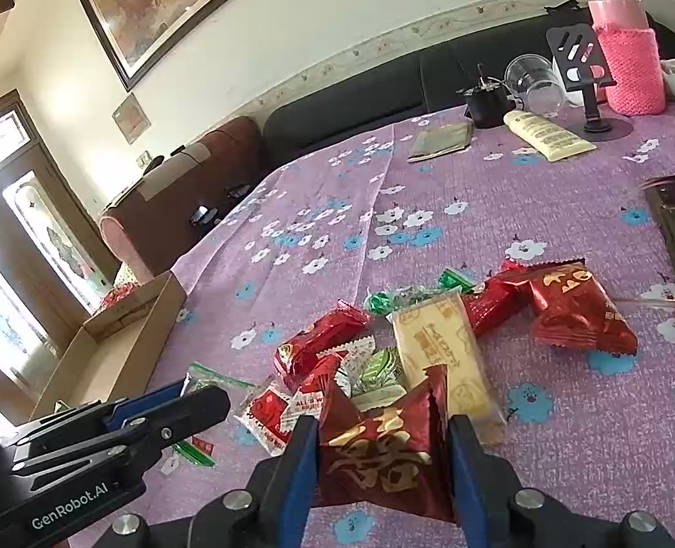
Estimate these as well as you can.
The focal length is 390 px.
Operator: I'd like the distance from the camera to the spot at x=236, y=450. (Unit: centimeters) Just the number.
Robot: 21.5
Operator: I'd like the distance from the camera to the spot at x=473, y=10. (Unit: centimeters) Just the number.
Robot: 126.9
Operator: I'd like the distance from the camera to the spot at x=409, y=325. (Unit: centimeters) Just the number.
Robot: 19.5
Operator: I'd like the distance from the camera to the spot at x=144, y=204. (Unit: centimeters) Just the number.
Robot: 138.5
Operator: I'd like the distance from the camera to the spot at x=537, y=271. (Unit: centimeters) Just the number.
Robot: 17.5
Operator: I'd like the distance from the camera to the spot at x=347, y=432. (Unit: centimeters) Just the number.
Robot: 11.0
